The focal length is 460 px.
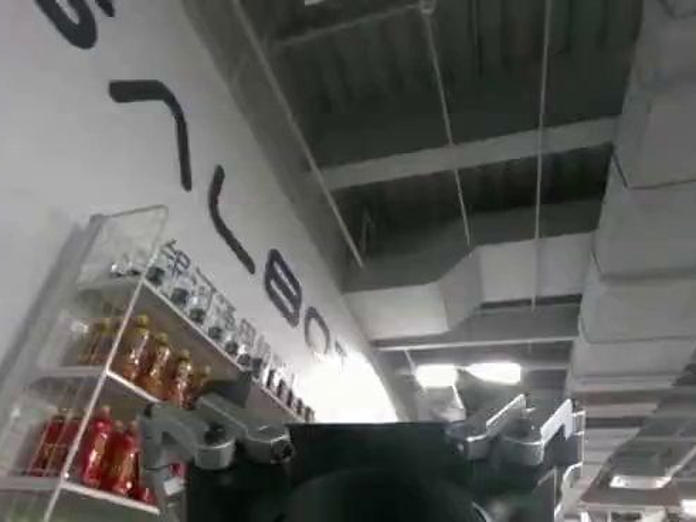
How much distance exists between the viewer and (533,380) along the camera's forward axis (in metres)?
5.163

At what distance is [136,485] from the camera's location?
1.168m

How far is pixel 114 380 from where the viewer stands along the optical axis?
1147 mm

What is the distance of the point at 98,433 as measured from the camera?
1.096 m

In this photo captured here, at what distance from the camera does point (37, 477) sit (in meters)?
0.984

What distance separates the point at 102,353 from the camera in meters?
1.167
